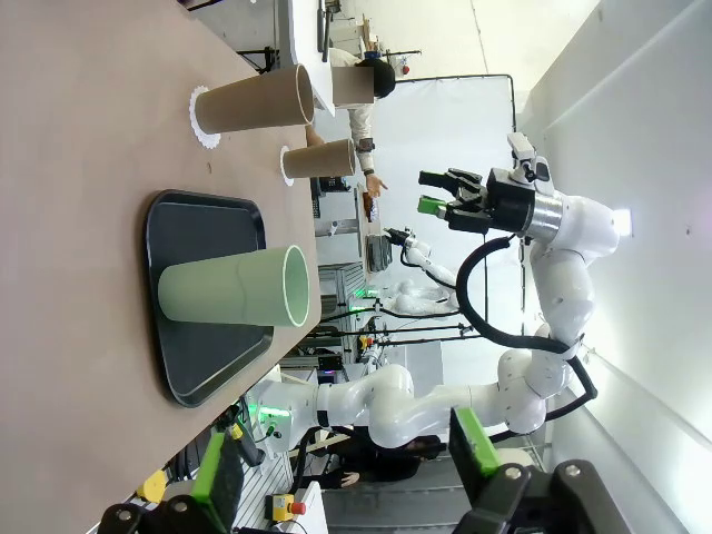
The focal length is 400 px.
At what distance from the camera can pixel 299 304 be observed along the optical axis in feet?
1.531

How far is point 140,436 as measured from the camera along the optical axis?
1.200 feet

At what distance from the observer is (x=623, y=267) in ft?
8.069

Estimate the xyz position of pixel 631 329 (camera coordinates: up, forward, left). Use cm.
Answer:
(-38.4, 236.4, -201.1)

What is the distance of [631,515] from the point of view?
2.016m

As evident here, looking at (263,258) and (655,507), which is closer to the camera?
(263,258)

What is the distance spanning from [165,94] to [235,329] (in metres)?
0.366

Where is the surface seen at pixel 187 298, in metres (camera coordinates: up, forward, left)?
(-0.025, 0.410, 0.173)

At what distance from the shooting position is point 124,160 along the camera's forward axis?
14.35 inches

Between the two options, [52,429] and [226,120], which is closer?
[52,429]

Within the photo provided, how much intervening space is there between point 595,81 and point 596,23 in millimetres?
486

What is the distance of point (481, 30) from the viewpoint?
3.493 m

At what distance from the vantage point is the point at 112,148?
34.5 cm

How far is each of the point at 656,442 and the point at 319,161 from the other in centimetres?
267.6

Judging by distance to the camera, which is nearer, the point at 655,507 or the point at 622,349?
the point at 655,507

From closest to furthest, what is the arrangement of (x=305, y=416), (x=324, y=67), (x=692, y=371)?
(x=305, y=416) → (x=324, y=67) → (x=692, y=371)

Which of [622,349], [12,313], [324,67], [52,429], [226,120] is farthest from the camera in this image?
[622,349]

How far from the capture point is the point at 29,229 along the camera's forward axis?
24.4 centimetres

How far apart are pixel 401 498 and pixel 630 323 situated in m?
2.652

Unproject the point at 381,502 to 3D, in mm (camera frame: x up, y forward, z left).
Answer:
(-2210, 3511, -317)

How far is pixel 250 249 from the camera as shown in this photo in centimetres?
69.1

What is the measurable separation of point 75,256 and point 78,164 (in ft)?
0.275

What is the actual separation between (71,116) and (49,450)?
28.7cm
